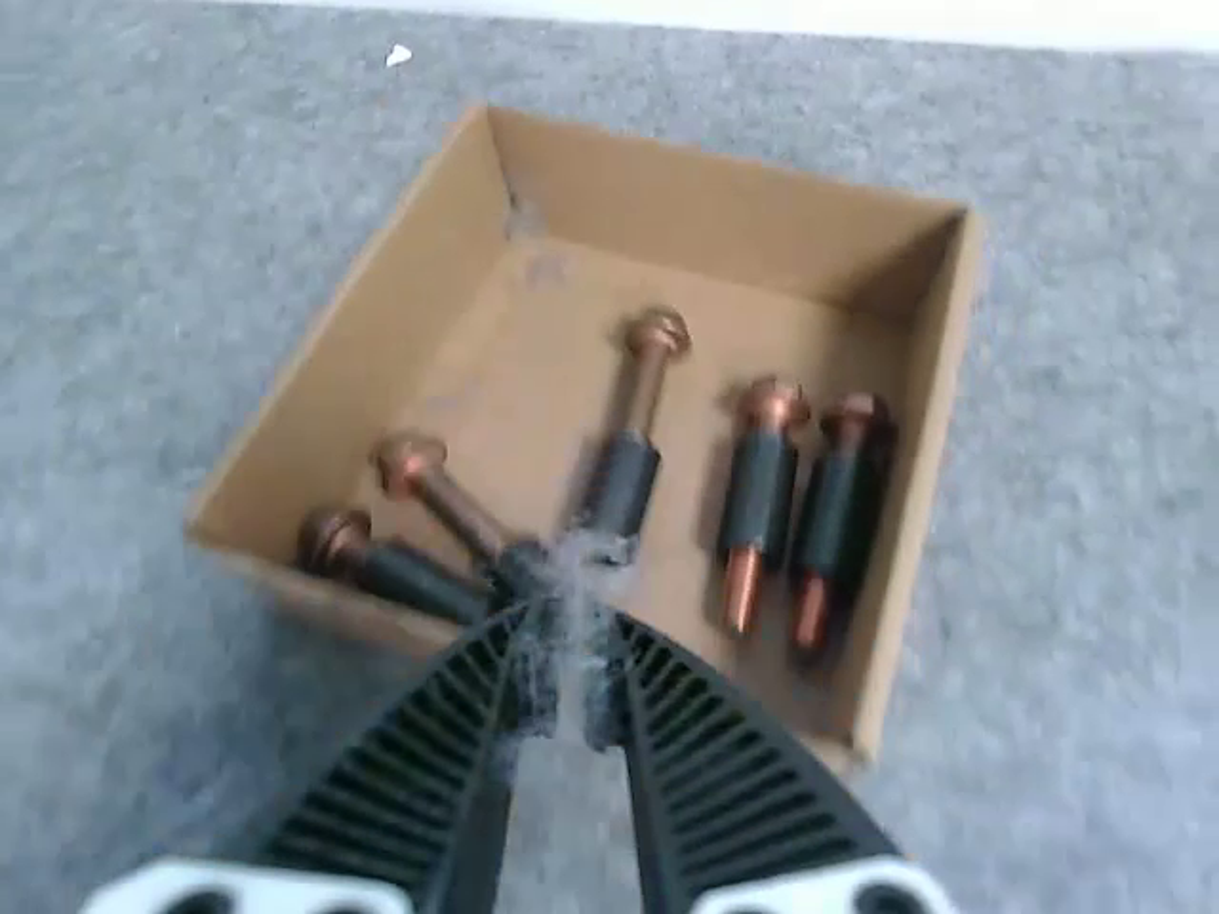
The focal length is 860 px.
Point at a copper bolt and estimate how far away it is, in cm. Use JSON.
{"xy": [658, 334], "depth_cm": 26.3}
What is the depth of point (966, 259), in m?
0.22
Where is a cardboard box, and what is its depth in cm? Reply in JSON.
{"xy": [471, 322], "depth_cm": 27.8}
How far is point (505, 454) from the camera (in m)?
0.25
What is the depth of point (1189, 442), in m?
0.25
